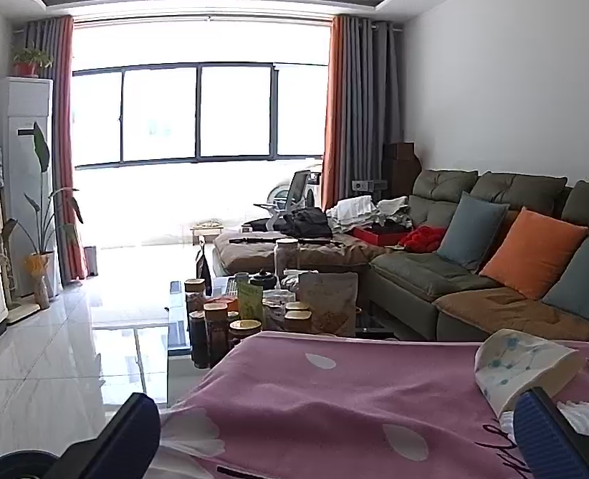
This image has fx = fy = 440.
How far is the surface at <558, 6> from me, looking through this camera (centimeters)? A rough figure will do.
203 centimeters
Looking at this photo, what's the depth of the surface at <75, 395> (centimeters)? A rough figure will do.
172 centimeters
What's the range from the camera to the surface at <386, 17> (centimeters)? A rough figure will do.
370 centimeters
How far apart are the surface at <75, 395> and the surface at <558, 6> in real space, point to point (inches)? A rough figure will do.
131 inches
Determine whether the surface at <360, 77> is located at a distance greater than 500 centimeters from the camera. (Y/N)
N
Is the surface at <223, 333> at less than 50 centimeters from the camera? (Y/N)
N
